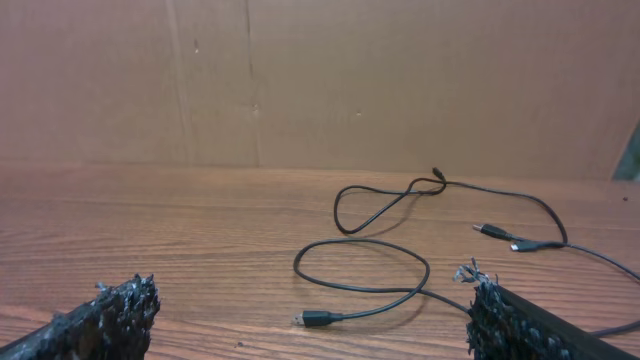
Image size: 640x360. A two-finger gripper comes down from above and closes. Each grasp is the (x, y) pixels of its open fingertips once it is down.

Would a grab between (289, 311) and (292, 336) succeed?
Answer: No

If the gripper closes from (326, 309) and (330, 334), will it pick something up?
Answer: Yes

